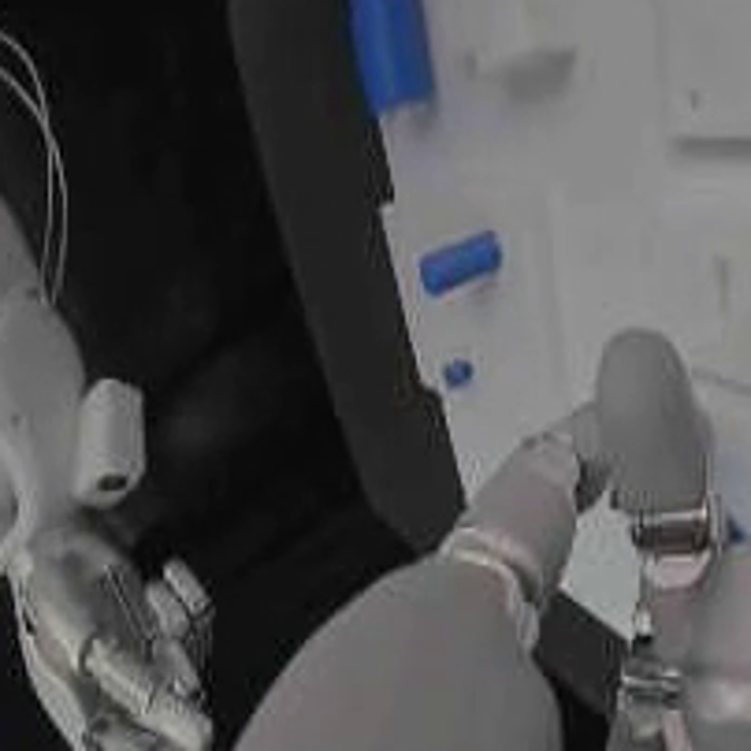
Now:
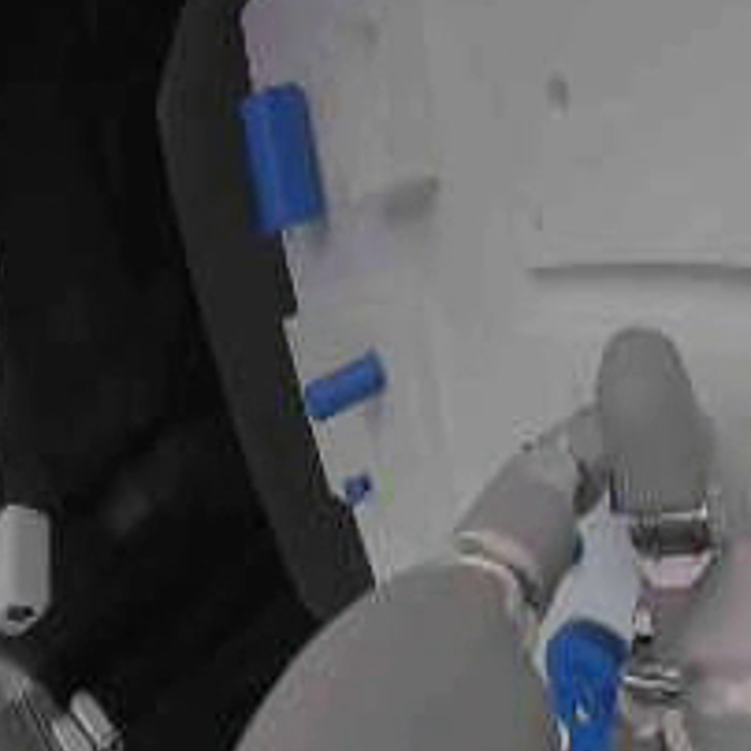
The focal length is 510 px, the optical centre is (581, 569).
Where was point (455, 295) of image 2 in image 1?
[590, 170]
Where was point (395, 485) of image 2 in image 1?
[501, 368]
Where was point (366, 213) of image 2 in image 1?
[490, 87]
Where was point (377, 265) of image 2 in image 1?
[497, 141]
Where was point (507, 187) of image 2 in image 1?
[659, 61]
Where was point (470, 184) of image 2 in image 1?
[614, 57]
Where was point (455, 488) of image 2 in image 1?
[573, 371]
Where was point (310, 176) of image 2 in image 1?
[420, 54]
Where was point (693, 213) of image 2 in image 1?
out of view
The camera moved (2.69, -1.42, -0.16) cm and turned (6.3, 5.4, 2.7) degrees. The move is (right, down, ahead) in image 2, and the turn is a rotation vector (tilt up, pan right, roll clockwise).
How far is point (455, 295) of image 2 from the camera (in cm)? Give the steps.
In image 1: (590, 170)
Lens distortion: too large to triangulate
Estimated depth ≈ 16.3 cm
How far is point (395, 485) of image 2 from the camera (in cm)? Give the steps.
In image 1: (501, 368)
Lens distortion: too large to triangulate
Estimated depth ≈ 23.0 cm
